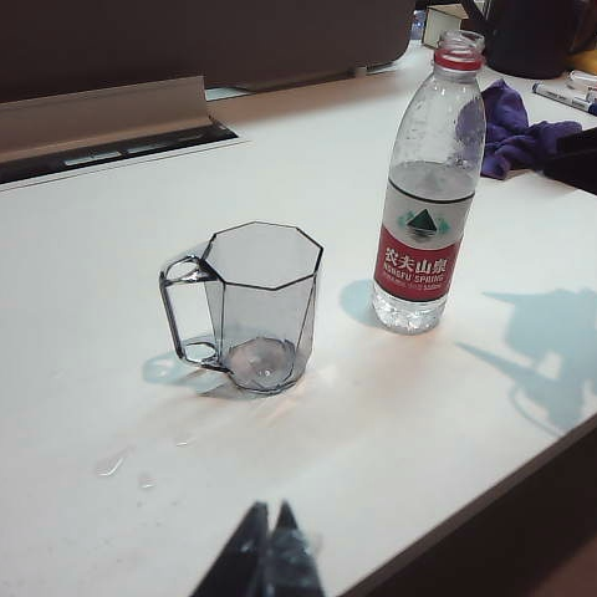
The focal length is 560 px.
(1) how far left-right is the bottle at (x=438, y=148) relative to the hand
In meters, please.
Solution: right 0.080 m
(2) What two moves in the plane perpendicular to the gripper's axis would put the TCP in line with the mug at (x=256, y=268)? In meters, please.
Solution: left 0.044 m, then down 0.097 m
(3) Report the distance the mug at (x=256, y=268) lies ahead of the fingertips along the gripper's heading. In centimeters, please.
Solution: roughly 30.0 cm
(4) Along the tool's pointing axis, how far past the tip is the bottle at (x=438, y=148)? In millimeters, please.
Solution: roughly 313 mm
